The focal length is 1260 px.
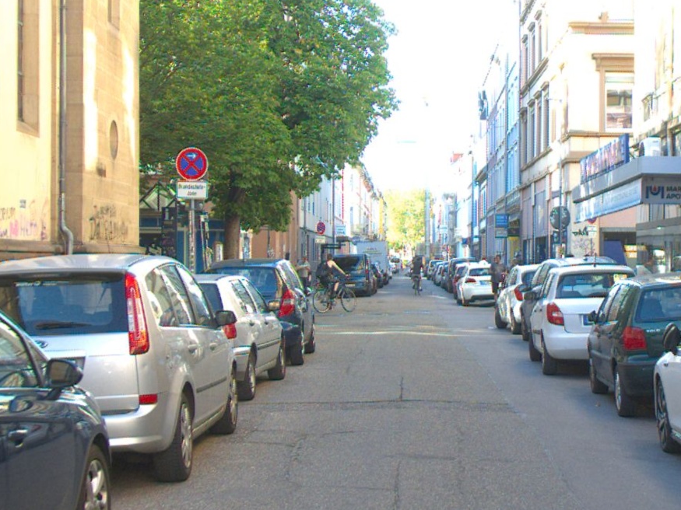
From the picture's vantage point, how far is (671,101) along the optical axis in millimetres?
27547

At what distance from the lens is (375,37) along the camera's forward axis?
139 ft

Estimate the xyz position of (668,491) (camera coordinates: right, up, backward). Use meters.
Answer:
(2.25, -1.56, -8.50)

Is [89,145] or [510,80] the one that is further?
[510,80]

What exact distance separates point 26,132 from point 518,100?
47.1 metres

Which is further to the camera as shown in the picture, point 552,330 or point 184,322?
point 552,330

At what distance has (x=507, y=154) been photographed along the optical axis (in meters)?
73.6

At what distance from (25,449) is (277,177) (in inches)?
1332

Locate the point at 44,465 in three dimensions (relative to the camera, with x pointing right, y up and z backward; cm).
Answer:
(-126, -86, -552)

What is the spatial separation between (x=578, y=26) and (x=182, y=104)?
68.0ft

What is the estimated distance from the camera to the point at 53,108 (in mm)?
23485

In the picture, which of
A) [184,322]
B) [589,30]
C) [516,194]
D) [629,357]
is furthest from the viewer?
[516,194]

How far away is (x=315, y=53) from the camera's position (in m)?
43.0

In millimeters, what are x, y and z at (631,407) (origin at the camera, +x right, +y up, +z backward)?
(3078, -1544, -13086)

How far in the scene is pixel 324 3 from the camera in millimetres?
41534

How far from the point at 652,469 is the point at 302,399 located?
5.58 m

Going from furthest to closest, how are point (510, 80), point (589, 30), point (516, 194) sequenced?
point (510, 80)
point (516, 194)
point (589, 30)

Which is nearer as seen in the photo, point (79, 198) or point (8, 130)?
point (8, 130)

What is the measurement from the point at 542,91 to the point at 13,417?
51.0 metres

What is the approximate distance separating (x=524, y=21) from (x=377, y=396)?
5079cm

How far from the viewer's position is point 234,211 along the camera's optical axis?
44671mm

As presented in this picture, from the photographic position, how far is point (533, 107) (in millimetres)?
58279

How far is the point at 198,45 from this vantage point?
2909 centimetres
